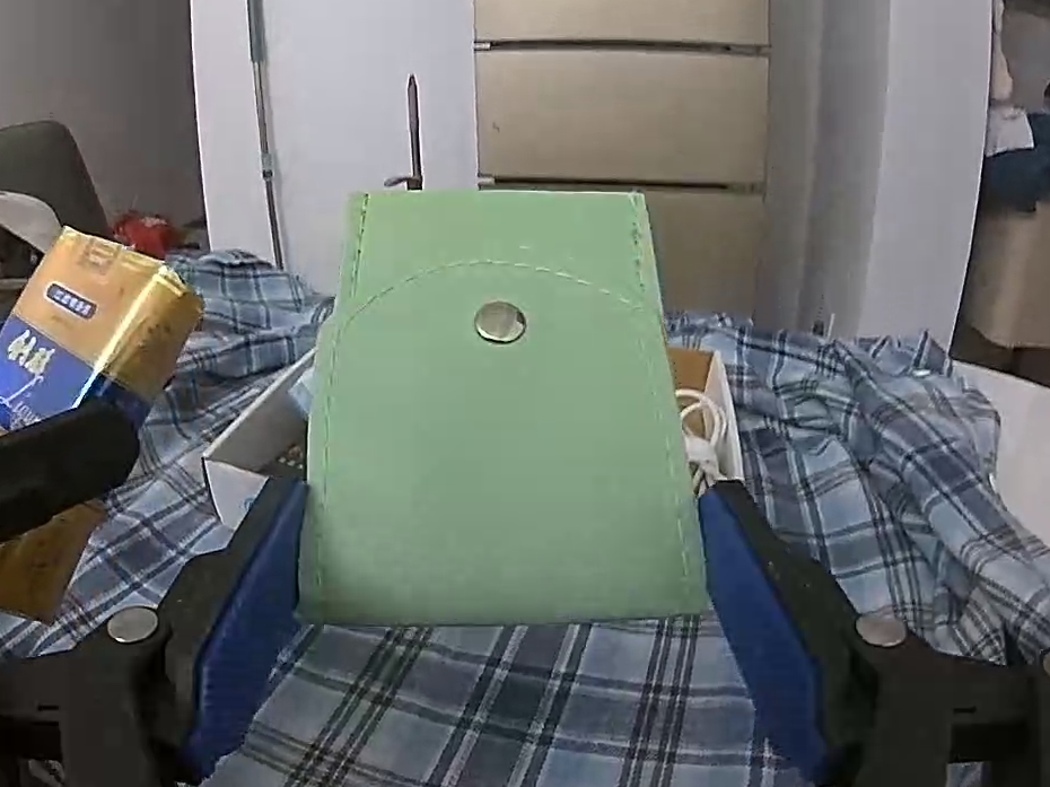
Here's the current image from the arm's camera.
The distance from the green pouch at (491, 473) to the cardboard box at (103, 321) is 8.8 centimeters.
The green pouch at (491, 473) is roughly 6.7 centimeters across.
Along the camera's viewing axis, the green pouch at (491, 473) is 11.7 centimeters out.
